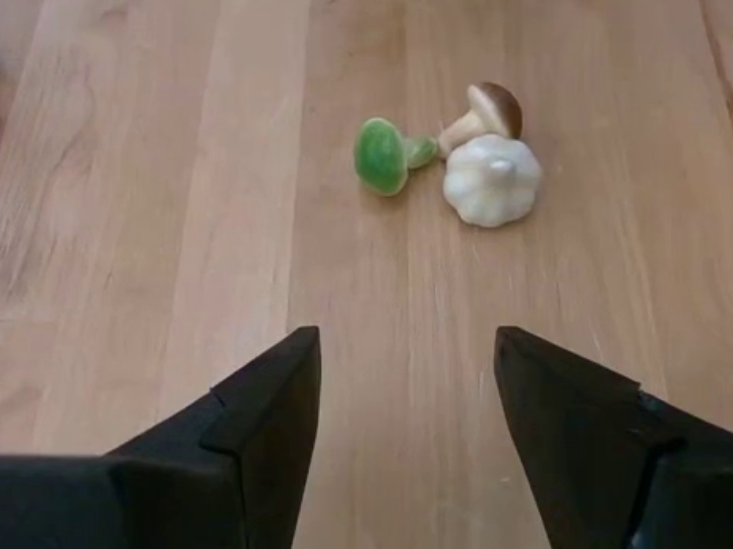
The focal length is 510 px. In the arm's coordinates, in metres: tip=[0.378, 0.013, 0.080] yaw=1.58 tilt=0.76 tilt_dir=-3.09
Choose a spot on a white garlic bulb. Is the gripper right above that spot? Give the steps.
White garlic bulb: pixel (491, 179)
Spot straight below the gripper: (401, 414)
Gap right in the image ≈ 0.035 m
Gap up in the image ≈ 0.081 m
Image right, in the arm's axes = (cos(yaw), sin(yaw)) = (cos(1.58), sin(1.58)) = (-0.009, 1.000)
Image up, in the arm's axes = (-sin(yaw), cos(yaw)) = (-1.000, -0.009)
Move = gap right × image right + gap up × image up = 0.035 × (-0.009, 1.000) + 0.081 × (-1.000, -0.009) = (-0.081, 0.034) m
New position = tip + move = (0.378, 0.013) + (-0.081, 0.034) = (0.297, 0.047) m
Length of the move = √((-0.081)² + 0.034²) = 0.088 m
Lined up (within 0.02 m)? 0.088 ≥ 0.02, so no
